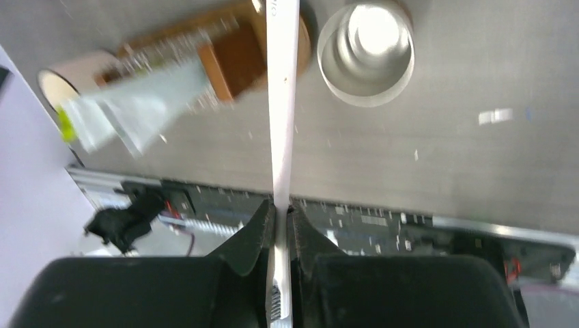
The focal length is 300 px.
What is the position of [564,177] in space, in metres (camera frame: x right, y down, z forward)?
(0.300, 0.010, 0.315)

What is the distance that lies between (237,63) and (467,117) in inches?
9.88

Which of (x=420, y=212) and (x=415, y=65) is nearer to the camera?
(x=415, y=65)

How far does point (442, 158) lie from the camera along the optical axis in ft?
1.170

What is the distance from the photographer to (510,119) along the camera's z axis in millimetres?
302

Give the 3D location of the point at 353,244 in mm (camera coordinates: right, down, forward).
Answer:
(116, 133, 508)

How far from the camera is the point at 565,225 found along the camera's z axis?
347mm

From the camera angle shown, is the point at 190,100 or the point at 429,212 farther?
the point at 429,212

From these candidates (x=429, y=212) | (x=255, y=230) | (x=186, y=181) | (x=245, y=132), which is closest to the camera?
(x=255, y=230)

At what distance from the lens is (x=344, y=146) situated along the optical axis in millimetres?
400

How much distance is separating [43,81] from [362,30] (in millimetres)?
441

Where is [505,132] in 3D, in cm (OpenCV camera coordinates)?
(23.4, -3.7, 31.1)

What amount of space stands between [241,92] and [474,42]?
22.9cm

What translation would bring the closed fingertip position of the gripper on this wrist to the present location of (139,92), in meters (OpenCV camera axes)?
(-0.121, -0.082, 0.100)

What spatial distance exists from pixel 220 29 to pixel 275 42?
27.1cm

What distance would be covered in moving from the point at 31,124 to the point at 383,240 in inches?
32.38

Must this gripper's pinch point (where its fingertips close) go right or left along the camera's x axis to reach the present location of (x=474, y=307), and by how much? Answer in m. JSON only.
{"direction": "right", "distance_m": 0.023}

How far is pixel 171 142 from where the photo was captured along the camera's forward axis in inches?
21.19

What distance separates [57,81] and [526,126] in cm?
57.6

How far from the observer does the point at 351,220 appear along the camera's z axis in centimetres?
47.8

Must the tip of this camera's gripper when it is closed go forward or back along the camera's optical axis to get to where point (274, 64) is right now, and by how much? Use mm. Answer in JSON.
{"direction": "back", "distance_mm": 52}

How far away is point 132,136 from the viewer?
0.247m

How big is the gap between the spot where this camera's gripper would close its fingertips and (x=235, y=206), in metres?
0.443

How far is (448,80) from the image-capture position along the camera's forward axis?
0.302 meters

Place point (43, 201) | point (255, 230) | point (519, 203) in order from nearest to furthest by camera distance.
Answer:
1. point (255, 230)
2. point (519, 203)
3. point (43, 201)

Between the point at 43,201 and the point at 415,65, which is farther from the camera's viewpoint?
the point at 43,201

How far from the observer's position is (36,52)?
1.747ft
